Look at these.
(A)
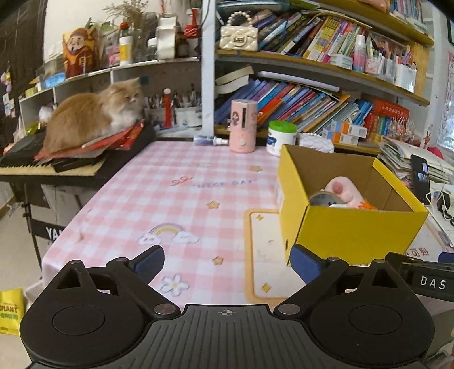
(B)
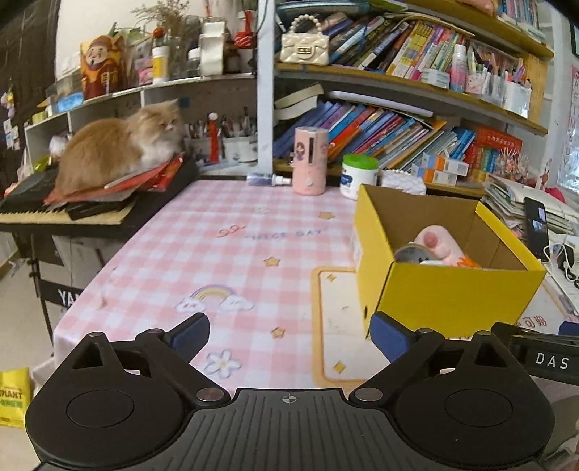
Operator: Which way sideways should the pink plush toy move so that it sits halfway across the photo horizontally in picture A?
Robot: left
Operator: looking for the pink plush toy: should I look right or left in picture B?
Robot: right
